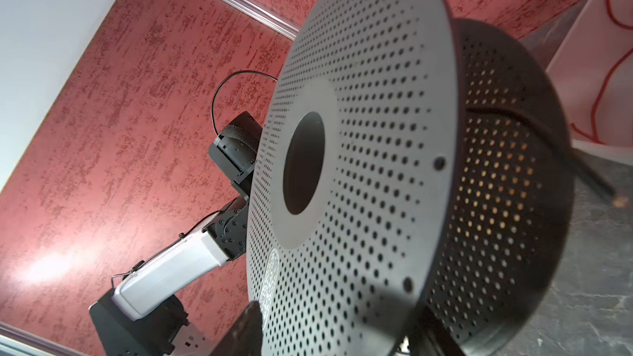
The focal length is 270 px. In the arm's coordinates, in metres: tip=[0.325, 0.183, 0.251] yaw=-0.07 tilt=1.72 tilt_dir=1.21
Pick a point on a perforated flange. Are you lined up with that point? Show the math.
Perforated flange: pixel (345, 237)
Spot straight below the gripper: (331, 317)
Gap right in the picture ≈ 0.024 m
Gap up in the picture ≈ 0.006 m
Picture right, in the arm's axes = (cos(yaw), sin(yaw)) = (cos(-0.07), sin(-0.07)) = (0.998, -0.070)
Picture up, in the arm's axes = (-sin(yaw), cos(yaw)) = (0.070, 0.998)
Move = gap right · picture right + gap up · picture up = 0.024 · (0.998, -0.070) + 0.006 · (0.070, 0.998) = (0.024, 0.004) m
Target = tip + move = (0.325, 0.183) + (0.024, 0.004) = (0.349, 0.187) m
Distance to move = √(0.024² + 0.004²) = 0.024 m
Lined up (within 0.02 m)? 0.024 ≥ 0.02, so no
